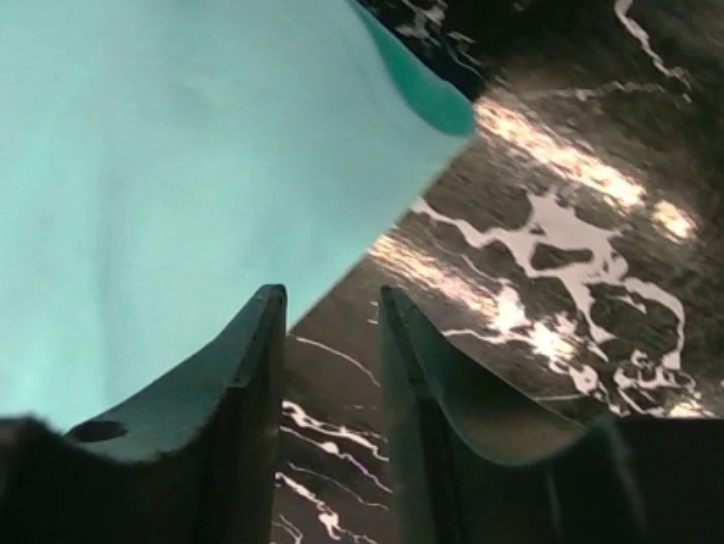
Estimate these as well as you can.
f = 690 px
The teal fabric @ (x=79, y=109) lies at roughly 0.216 m from the camera.
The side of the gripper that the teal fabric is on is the left.
